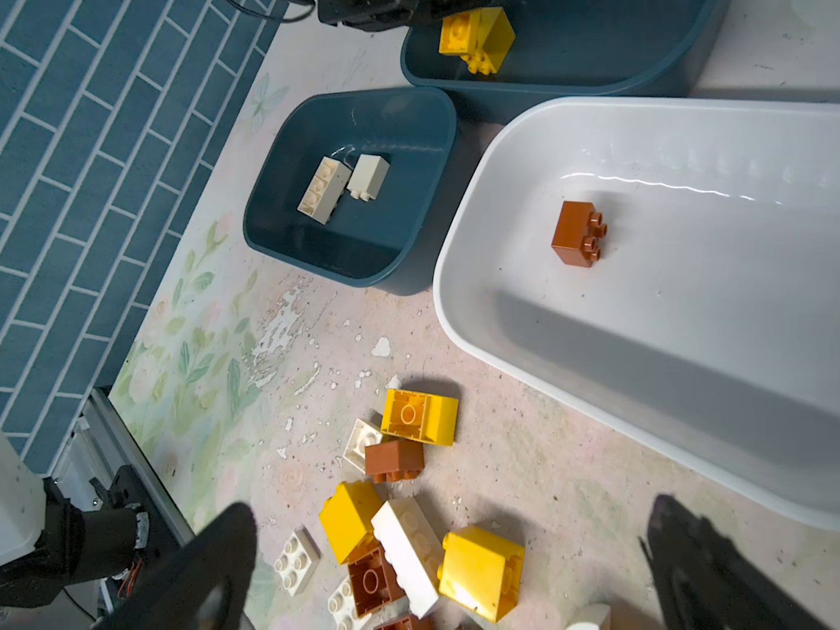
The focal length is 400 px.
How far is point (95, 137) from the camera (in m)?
0.58
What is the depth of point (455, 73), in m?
0.39
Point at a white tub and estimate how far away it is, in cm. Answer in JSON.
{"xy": [776, 331], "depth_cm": 21.6}
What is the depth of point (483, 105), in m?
0.33
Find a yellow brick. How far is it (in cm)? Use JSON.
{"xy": [349, 509], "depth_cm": 29.0}
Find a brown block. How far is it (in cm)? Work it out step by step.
Pixel: (579, 231)
Endpoints: (556, 227), (598, 239)
Span in pixels = sqrt((598 - 556)^2 + (239 - 227)^2) = 44 px
Actual span: about 2.7 cm
Distance from the camera = focal length * actual span / span in pixels = 400 * 2.7 / 44 = 24.5 cm
